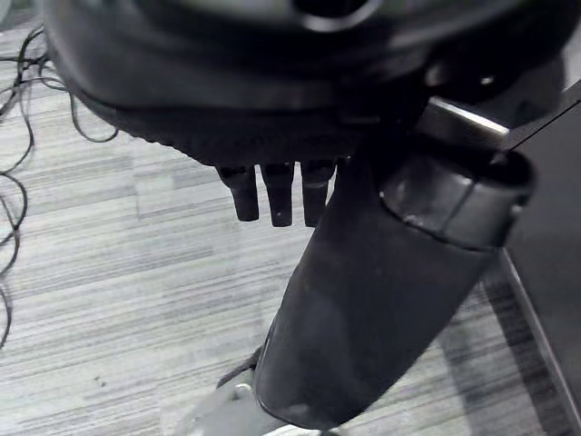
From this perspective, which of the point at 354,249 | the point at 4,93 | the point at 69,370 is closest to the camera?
the point at 354,249

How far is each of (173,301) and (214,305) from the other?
0.08 meters

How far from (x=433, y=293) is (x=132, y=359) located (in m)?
0.59

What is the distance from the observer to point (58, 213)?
56.6 cm

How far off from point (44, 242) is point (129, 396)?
34.5 centimetres

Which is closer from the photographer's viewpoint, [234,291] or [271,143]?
[271,143]

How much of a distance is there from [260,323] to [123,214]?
36.7cm

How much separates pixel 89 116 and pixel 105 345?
0.51 meters

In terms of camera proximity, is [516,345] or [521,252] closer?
[521,252]

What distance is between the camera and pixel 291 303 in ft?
0.25

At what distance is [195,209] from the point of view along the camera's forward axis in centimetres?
59.4

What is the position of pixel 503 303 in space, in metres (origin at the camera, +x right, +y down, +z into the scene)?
(0.406, 0.148, 0.558)

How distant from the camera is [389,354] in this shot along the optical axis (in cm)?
6.8

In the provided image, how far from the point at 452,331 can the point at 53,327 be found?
74.6 cm

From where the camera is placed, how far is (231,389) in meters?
0.43

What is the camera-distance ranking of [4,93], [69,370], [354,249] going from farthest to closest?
[4,93]
[69,370]
[354,249]

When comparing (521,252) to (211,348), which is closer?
(521,252)

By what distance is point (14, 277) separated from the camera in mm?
521

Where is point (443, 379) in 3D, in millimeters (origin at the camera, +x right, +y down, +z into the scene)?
(257, 272, 505)

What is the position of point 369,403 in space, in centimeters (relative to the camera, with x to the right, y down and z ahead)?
(1.9, 4.9, 7.8)

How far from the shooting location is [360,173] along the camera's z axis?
0.06m

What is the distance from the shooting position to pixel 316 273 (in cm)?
6.7

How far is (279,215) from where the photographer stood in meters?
0.16
